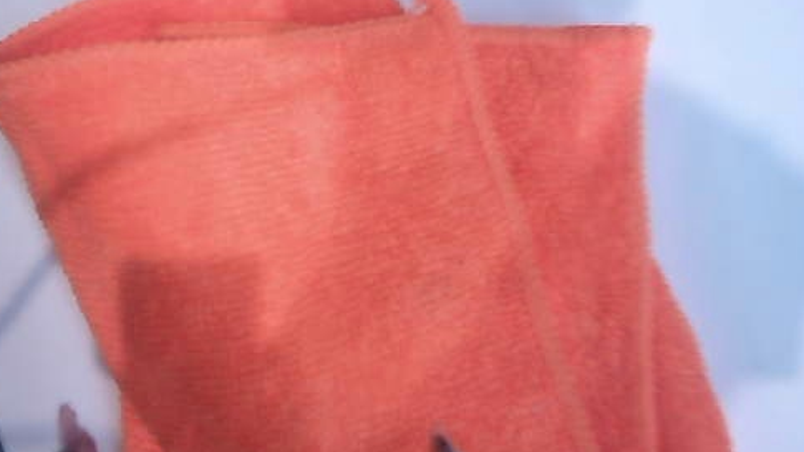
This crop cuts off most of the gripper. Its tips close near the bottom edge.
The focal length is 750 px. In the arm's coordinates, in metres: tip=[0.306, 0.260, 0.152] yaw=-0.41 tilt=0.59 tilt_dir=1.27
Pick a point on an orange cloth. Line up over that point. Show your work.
Orange cloth: pixel (335, 252)
Spot straight below the gripper: (318, 329)
Offset right in the picture: about 0.004 m
Offset up in the picture: about 0.017 m
Picture right, in the arm's axes = (cos(yaw), sin(yaw)) = (cos(-0.41), sin(-0.41)) = (0.917, -0.399)
Picture up, in the arm's axes = (-sin(yaw), cos(yaw)) = (0.399, 0.917)
Move = offset right * picture right + offset up * picture up = 0.004 * (0.917, -0.399) + 0.017 * (0.399, 0.917) = (0.010, 0.014) m
New position = tip + move = (0.306, 0.260) + (0.010, 0.014) = (0.316, 0.274) m
Distance to move = sqrt(0.010^2 + 0.014^2) = 0.017 m
Lined up to begin with (within 0.02 m)? 0.017 < 0.02, so yes
